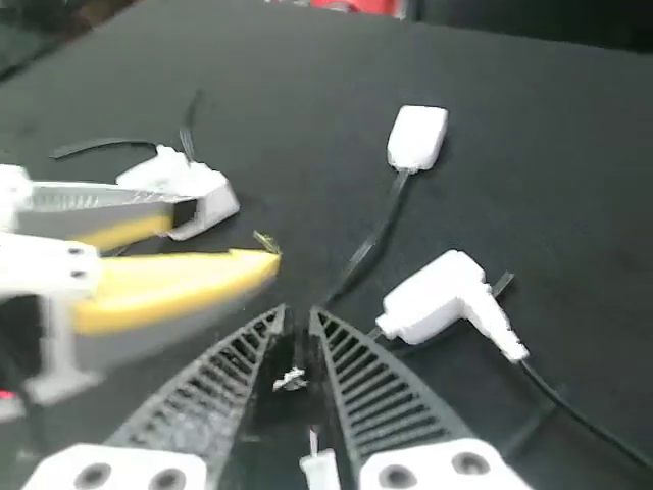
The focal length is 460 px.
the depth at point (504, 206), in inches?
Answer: 11.0
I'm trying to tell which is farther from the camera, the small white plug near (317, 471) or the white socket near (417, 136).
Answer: white socket
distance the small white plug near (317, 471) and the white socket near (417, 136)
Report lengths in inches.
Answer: 8.3
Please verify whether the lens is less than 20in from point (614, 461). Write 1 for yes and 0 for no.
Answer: 1
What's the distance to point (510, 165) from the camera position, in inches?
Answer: 11.7
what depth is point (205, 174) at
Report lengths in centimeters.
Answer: 31.5
